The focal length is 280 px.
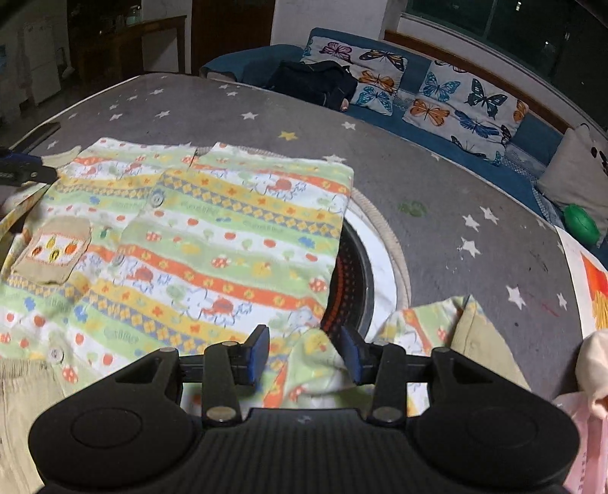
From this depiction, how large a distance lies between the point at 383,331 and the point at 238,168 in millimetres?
194

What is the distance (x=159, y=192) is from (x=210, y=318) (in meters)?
0.129

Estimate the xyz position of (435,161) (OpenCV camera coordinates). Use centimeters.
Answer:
(18.9, -14.6, 35.7)

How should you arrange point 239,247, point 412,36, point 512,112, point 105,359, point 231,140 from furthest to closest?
point 412,36 → point 512,112 → point 231,140 → point 239,247 → point 105,359

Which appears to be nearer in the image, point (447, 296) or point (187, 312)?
point (187, 312)

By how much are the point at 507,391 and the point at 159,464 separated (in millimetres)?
82

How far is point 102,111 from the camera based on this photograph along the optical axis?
1.187ft

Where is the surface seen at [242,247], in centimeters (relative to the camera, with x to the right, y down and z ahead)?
(-4.7, -1.2, 20.8)

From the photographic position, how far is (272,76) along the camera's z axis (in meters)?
1.173

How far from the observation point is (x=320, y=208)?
9.42 inches

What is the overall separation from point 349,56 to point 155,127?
57.31 inches

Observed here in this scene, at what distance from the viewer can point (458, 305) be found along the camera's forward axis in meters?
0.193

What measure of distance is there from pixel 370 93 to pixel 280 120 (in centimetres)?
122.5

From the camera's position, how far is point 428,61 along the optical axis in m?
1.174

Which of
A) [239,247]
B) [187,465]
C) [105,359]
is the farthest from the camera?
[239,247]

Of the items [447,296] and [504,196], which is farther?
[504,196]

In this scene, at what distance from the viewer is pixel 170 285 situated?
17.9 cm

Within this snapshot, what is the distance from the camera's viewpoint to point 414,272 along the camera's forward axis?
220 millimetres

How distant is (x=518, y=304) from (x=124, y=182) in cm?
40.7

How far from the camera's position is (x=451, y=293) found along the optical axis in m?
0.212

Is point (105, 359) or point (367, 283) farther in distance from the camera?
point (367, 283)

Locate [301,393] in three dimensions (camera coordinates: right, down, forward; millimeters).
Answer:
(-1, 68, 136)

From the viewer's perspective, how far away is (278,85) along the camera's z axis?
46.31 inches
